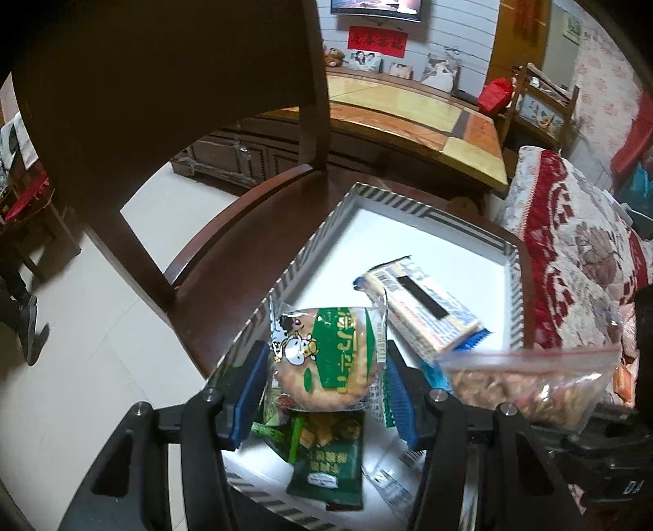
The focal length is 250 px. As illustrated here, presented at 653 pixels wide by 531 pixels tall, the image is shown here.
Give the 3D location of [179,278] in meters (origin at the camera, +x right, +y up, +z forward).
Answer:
(-0.162, 0.003, 0.251)

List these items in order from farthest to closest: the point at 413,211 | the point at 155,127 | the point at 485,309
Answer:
the point at 413,211, the point at 485,309, the point at 155,127

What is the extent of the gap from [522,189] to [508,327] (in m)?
0.461

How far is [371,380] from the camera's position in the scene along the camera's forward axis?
105 mm

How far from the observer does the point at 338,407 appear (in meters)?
0.104

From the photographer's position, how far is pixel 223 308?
0.236m

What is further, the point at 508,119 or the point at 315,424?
the point at 508,119

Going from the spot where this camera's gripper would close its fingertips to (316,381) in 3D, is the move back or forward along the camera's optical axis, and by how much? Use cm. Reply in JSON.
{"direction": "back", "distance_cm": 2.8}

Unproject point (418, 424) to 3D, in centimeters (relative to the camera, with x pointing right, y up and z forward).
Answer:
(3.1, -4.5, 6.6)

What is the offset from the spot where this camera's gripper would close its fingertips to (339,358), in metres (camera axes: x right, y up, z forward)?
(0.008, 0.001, -0.025)

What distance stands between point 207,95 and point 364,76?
5.138ft

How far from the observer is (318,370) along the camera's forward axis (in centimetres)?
10.4

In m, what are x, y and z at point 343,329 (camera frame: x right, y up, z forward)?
(0.009, -0.021, 0.110)

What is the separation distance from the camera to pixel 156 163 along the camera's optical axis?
17.3 cm

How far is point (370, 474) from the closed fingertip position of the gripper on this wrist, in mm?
103

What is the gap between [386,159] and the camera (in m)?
0.546

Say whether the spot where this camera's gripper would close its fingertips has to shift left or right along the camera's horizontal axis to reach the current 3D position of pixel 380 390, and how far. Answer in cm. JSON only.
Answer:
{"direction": "right", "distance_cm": 2.7}

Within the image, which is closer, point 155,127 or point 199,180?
point 155,127

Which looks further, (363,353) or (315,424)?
(315,424)

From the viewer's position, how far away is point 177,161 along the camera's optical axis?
107.0 centimetres

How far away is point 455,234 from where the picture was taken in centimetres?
27.9

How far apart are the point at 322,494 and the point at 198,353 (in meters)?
0.161

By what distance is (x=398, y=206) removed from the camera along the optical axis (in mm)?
294

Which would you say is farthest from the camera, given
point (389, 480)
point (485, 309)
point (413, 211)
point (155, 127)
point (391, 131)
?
point (391, 131)

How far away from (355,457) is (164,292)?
0.233 metres

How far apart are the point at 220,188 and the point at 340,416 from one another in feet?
3.787

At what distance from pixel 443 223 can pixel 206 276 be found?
286mm
